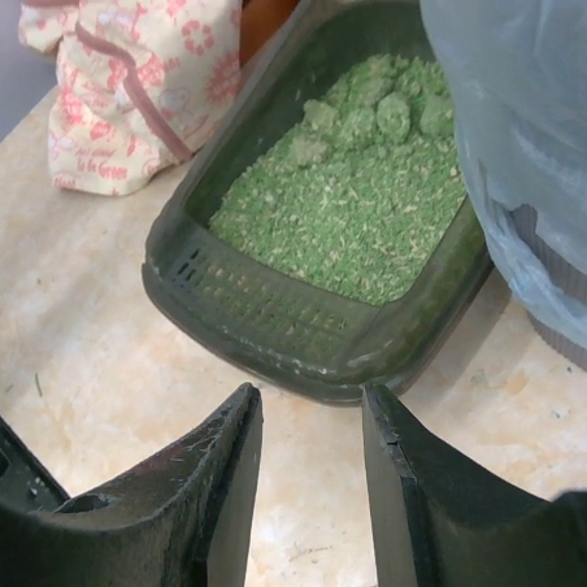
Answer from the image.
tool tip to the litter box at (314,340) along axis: 6 in
